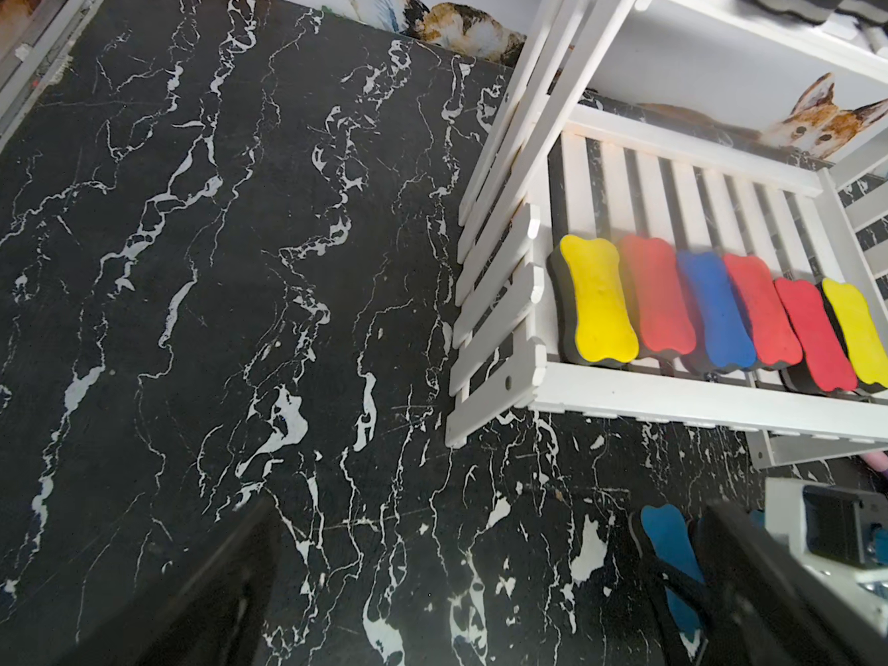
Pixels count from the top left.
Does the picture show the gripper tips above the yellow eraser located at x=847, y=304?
no
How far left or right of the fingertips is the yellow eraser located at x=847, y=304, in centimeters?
24.5 cm right
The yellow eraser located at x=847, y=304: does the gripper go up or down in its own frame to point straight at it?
down
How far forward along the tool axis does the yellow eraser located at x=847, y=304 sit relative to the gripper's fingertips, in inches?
7.9 in
